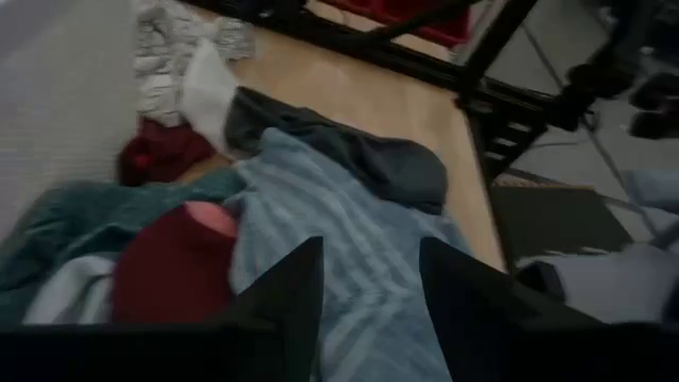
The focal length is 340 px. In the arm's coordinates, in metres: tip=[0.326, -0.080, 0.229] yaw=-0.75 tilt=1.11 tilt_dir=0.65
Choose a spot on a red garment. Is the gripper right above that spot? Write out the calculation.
Red garment: pixel (161, 153)
Going straight down, the gripper lands: below the image
Gap right in the image ≈ -0.136 m
Gap up in the image ≈ 0.196 m
Image right, in the arm's axes = (cos(yaw), sin(yaw)) = (cos(-0.75), sin(-0.75)) = (0.732, -0.682)
Image up, in the arm's axes = (-sin(yaw), cos(yaw)) = (0.682, 0.732)
Move = gap right × image right + gap up × image up = -0.136 × (0.732, -0.682) + 0.196 × (0.682, 0.732) = (0.034, 0.236) m
Target = tip + move = (0.326, -0.080) + (0.034, 0.236) = (0.360, 0.156) m
Length of the move = √(0.034² + 0.236²) = 0.238 m
Lined up (within 0.02 m)? 0.238 ≥ 0.02, so no
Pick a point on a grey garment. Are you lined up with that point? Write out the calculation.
Grey garment: pixel (399, 170)
Going straight down, the gripper lands: below the image
Gap right in the image ≈ 0.112 m
Gap up in the image ≈ 0.226 m
Image right, in the arm's axes = (cos(yaw), sin(yaw)) = (cos(-0.75), sin(-0.75)) = (0.732, -0.682)
Image up, in the arm's axes = (-sin(yaw), cos(yaw)) = (0.682, 0.732)
Move = gap right × image right + gap up × image up = 0.112 × (0.732, -0.682) + 0.226 × (0.682, 0.732) = (0.236, 0.089) m
Target = tip + move = (0.326, -0.080) + (0.236, 0.089) = (0.562, 0.009) m
Length of the move = √(0.236² + 0.089²) = 0.252 m
Lined up (within 0.02 m)? 0.252 ≥ 0.02, so no
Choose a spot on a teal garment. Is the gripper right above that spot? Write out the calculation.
Teal garment: pixel (88, 216)
Going straight down, the gripper lands: below the image
Gap right in the image ≈ -0.144 m
Gap up in the image ≈ 0.083 m
Image right, in the arm's axes = (cos(yaw), sin(yaw)) = (cos(-0.75), sin(-0.75)) = (0.732, -0.682)
Image up, in the arm's axes = (-sin(yaw), cos(yaw)) = (0.682, 0.732)
Move = gap right × image right + gap up × image up = -0.144 × (0.732, -0.682) + 0.083 × (0.682, 0.732) = (-0.049, 0.159) m
Target = tip + move = (0.326, -0.080) + (-0.049, 0.159) = (0.277, 0.079) m
Length of the move = √((-0.049)² + 0.159²) = 0.166 m
Lined up (within 0.02 m)? 0.166 ≥ 0.02, so no
